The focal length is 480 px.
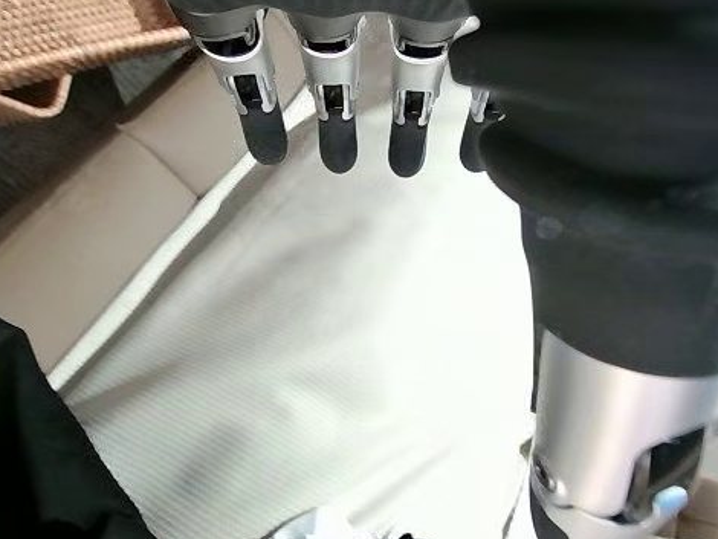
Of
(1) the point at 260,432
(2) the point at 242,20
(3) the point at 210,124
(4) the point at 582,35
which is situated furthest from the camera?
(3) the point at 210,124

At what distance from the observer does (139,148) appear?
1.416 ft

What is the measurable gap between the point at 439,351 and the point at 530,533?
1.180 feet

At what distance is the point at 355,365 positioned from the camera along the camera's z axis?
1.209 ft

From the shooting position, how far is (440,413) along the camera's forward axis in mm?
425

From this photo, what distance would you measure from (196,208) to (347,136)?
1.018ft

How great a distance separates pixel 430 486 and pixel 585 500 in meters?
0.369

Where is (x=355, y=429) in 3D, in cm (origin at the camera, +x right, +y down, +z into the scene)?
(-0.1, 11.9, 36.0)

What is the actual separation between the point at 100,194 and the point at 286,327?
19.8 centimetres

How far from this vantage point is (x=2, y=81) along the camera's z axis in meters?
0.368

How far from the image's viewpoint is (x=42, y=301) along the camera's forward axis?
36.7 centimetres

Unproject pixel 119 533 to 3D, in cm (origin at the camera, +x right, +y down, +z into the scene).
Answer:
(-12.5, 13.9, 25.9)

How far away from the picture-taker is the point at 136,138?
0.434 metres

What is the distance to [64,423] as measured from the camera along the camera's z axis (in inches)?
11.92

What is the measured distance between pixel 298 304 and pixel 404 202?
5.40 inches

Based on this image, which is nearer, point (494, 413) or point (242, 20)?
point (242, 20)

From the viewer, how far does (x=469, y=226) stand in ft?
1.542

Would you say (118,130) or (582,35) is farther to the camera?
(118,130)

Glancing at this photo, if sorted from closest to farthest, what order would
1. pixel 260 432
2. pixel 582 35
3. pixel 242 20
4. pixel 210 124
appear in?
pixel 582 35
pixel 242 20
pixel 260 432
pixel 210 124

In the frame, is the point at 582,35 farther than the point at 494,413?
No

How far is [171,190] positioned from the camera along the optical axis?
43.8 cm

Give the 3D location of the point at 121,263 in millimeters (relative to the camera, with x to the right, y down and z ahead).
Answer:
(-195, -5, 406)

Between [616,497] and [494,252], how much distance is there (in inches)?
17.28
